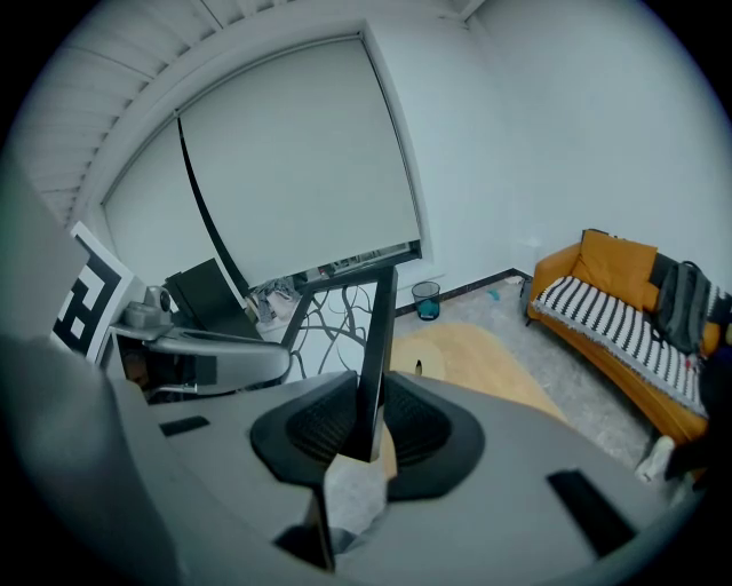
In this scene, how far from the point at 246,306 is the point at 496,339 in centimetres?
186.2

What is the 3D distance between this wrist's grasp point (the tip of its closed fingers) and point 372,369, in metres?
0.008

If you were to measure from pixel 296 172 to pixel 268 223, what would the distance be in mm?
464

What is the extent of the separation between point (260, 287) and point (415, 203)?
56.90 inches

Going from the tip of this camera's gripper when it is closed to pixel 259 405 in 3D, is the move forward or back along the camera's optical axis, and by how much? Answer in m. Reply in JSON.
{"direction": "back", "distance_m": 0.051}

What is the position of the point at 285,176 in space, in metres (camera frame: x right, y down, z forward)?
(-0.653, -0.853, 1.082)

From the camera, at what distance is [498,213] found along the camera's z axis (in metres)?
1.205

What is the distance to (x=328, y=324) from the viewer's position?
0.455ft

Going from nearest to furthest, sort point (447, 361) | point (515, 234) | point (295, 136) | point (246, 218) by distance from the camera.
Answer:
point (447, 361) < point (295, 136) < point (246, 218) < point (515, 234)

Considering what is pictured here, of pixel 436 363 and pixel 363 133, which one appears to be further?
pixel 363 133

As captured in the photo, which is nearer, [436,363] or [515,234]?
[436,363]

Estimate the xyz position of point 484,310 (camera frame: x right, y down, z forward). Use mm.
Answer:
(924, 174, 1258)

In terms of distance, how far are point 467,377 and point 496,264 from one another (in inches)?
55.16

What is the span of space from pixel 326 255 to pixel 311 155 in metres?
0.792

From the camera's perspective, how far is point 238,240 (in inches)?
48.87

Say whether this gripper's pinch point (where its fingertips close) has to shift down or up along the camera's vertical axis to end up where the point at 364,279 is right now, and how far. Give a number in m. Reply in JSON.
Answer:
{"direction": "up", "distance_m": 0.061}

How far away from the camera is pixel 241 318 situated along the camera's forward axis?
976mm

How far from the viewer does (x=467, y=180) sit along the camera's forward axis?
1.078 m

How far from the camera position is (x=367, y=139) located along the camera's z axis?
1023mm

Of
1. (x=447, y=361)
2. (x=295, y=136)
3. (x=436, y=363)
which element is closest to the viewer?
(x=436, y=363)

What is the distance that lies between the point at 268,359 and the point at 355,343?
65 millimetres

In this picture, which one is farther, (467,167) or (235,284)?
(235,284)

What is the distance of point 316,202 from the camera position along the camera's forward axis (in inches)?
46.85

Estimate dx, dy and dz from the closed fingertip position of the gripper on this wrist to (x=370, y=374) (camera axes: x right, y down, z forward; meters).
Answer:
(0.006, 0.004, 0.001)

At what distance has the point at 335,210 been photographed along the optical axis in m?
1.229

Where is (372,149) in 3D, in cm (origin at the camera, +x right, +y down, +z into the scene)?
(0.4, -103.4, 105.9)

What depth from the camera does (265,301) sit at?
1261 millimetres
